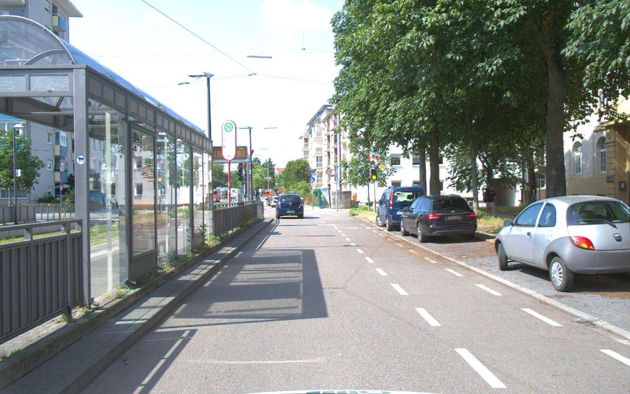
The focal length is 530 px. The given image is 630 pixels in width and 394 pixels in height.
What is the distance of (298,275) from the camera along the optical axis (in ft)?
33.5

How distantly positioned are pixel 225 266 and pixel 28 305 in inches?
272

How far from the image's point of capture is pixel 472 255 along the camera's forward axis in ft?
43.5

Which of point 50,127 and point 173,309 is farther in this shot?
point 50,127

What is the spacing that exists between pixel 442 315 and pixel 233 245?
8843mm

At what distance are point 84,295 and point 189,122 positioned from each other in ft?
24.4

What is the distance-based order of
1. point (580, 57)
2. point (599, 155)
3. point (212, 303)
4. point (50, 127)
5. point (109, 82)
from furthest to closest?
point (599, 155) > point (580, 57) > point (50, 127) > point (212, 303) > point (109, 82)

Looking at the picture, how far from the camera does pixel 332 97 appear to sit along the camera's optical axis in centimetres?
3202

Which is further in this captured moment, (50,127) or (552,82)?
(552,82)

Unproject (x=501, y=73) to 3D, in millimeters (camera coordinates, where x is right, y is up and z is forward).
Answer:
(4268, 2712, 12475)

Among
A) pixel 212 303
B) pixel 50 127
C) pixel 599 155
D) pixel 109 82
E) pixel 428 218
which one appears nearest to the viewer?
pixel 109 82

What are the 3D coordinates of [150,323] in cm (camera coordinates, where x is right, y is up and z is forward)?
(-191, -139, 597)

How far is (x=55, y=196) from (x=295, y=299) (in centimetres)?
5788

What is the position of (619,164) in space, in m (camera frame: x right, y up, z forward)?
(18.86, 1.75, 33.46)

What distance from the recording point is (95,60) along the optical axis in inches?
274

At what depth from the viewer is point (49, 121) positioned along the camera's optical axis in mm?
8343

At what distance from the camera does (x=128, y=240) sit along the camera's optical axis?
7089mm

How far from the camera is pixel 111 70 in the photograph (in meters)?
7.52

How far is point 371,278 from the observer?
9.89m

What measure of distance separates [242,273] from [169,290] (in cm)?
246

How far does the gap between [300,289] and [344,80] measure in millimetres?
21817

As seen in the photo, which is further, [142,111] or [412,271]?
[412,271]

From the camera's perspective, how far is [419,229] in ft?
57.8
